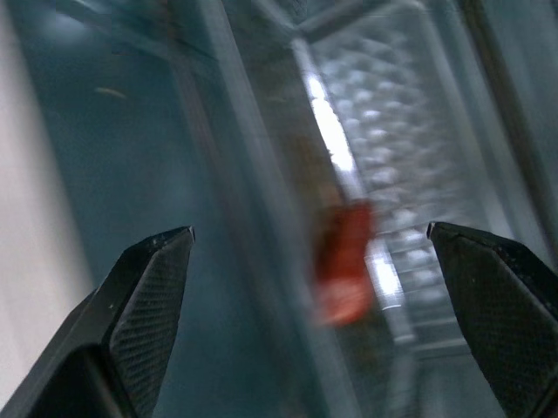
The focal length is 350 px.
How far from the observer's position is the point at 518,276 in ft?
0.216

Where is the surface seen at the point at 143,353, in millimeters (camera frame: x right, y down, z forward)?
(-25, 27, 65)

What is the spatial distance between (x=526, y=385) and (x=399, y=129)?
0.298 meters

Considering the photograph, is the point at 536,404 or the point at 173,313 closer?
the point at 536,404

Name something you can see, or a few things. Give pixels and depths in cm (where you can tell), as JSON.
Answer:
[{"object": "red sausage", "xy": [342, 260]}, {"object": "tray", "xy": [384, 174], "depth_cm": 33.6}]

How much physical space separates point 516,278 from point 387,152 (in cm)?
28.5

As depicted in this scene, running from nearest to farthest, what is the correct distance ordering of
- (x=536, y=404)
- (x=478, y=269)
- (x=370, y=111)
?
1. (x=536, y=404)
2. (x=478, y=269)
3. (x=370, y=111)

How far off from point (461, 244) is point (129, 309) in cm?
7.7

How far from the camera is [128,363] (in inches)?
2.38

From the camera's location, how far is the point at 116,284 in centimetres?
6.6

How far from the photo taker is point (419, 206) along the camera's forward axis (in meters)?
0.323

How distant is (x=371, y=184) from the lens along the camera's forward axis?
0.338m

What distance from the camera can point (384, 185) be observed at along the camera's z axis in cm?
33.5

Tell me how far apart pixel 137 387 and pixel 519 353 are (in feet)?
0.233

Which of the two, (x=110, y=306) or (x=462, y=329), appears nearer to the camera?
(x=110, y=306)

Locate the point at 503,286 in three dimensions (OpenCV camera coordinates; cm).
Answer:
(4.6, 1.6, 6.9)

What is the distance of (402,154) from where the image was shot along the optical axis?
33.0cm

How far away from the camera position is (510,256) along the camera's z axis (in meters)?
0.070
